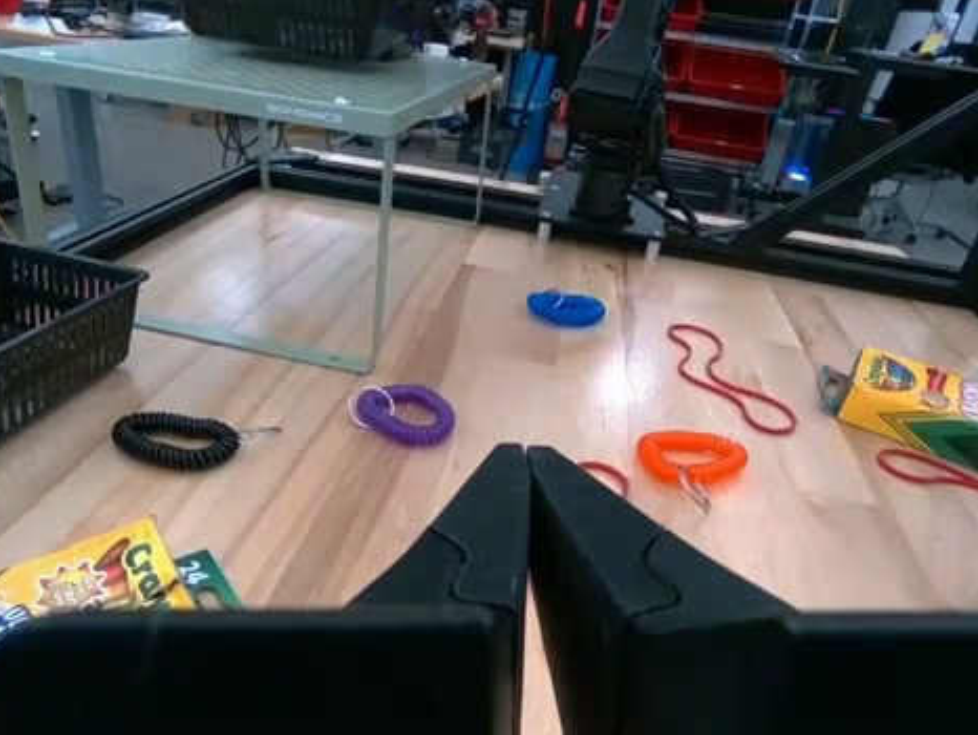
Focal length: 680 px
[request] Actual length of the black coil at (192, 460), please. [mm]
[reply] 61 millimetres
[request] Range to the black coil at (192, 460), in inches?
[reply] 12.5 inches
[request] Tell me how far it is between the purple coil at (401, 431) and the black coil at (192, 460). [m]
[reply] 0.104 metres
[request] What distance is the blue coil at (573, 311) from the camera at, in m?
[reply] 0.512 metres
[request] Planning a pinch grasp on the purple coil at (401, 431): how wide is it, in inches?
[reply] 2.1 inches
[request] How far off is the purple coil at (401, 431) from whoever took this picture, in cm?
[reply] 35.9 centimetres
